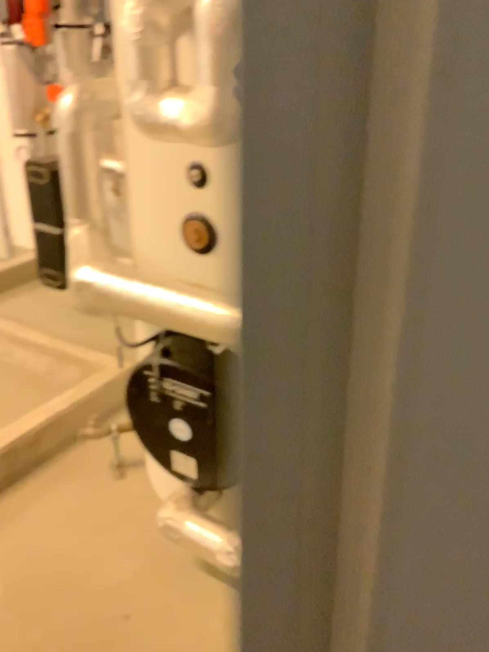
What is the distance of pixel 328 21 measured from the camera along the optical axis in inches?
5.1

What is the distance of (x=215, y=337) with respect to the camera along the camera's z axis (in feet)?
4.67

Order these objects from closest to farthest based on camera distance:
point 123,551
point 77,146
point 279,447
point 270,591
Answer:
1. point 279,447
2. point 270,591
3. point 77,146
4. point 123,551

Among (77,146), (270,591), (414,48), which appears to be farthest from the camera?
(77,146)

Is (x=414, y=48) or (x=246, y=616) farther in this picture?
(x=246, y=616)

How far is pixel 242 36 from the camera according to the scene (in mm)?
1035

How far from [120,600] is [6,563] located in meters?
0.35

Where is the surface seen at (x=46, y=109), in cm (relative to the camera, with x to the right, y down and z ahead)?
(-86, -93, 285)

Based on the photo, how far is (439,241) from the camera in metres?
0.12

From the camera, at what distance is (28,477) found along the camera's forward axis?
2157 millimetres

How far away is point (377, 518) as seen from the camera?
0.51 feet

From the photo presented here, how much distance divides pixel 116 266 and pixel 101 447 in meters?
0.92

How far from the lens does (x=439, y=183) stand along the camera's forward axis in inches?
4.4

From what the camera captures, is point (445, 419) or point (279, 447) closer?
point (445, 419)

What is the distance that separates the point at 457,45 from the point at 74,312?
3264 mm

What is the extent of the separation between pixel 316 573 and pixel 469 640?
0.17 ft

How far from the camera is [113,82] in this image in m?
1.65

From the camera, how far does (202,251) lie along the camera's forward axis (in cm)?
156

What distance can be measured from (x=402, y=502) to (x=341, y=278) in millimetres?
55

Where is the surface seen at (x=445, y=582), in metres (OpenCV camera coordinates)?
(0.04, 0.06, 0.14)

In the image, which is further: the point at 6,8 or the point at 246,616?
the point at 6,8

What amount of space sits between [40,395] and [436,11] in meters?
2.66

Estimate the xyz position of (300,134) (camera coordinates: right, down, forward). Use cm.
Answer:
(1, -4, 13)
